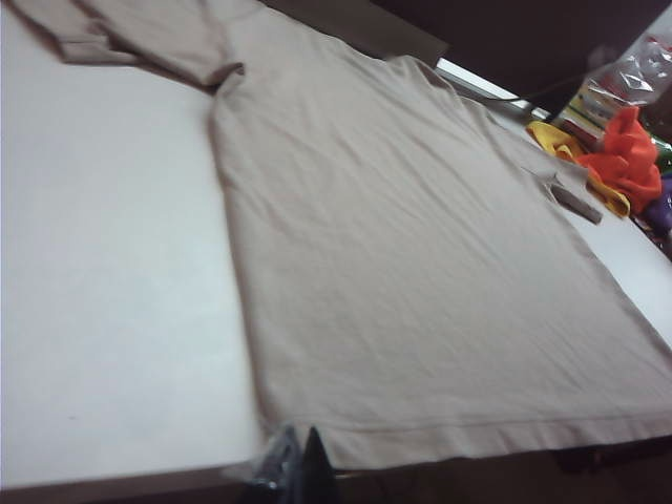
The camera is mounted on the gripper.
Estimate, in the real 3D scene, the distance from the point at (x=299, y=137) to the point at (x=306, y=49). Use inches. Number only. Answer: 8.5
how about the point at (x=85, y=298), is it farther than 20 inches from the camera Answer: nope
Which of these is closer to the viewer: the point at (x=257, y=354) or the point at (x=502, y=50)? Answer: point at (x=257, y=354)
